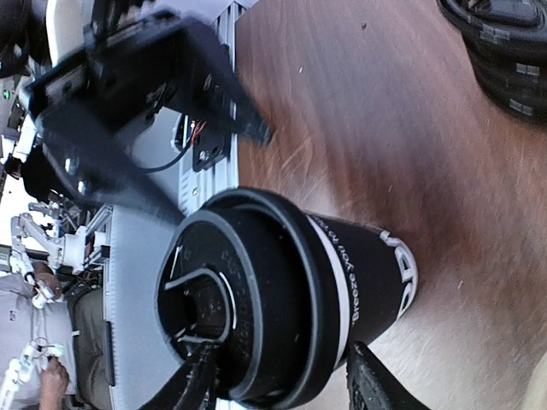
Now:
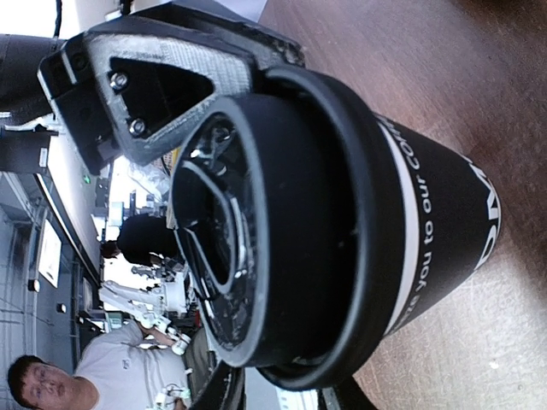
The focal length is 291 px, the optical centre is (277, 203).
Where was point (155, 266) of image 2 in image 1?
[52, 204]
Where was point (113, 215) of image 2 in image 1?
[23, 141]
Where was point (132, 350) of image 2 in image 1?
[20, 300]
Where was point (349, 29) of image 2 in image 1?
[371, 71]
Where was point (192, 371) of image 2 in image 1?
[80, 334]
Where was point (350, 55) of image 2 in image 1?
[364, 99]
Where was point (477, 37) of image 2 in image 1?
[502, 157]
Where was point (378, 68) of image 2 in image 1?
[391, 130]
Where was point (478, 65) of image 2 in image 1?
[492, 183]
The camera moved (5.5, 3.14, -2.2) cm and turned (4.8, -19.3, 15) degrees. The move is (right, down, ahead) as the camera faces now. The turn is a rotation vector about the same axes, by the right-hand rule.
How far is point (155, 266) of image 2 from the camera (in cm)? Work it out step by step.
Same point in image 1: (52, 204)
Lens distortion: too large to triangulate
Estimated depth ≈ 270.4 cm
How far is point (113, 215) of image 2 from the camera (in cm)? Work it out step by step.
Same point in image 1: (23, 141)
Lens distortion: too large to triangulate
Estimated depth ≈ 324.3 cm
